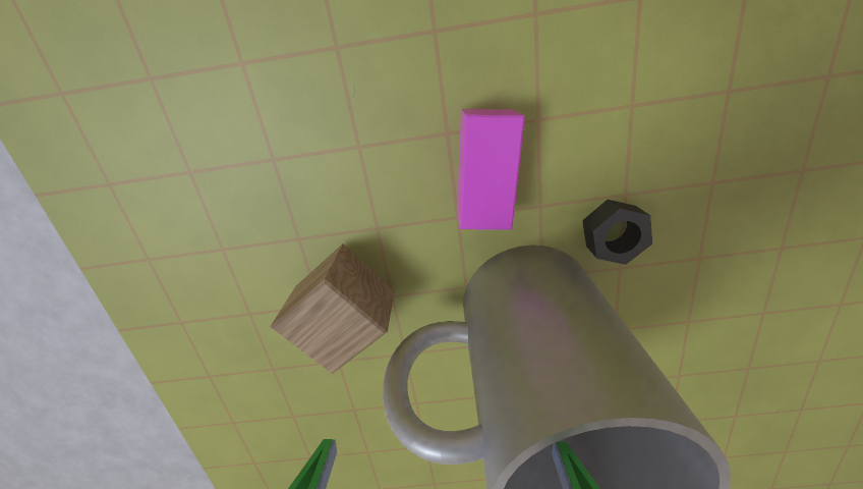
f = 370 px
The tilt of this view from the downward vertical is 25 degrees.
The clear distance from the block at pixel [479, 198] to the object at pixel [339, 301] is 2.1 in.
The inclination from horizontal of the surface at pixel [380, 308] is 90 degrees.
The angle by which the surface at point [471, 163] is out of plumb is 90 degrees.
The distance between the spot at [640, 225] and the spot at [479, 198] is 3.1 in.
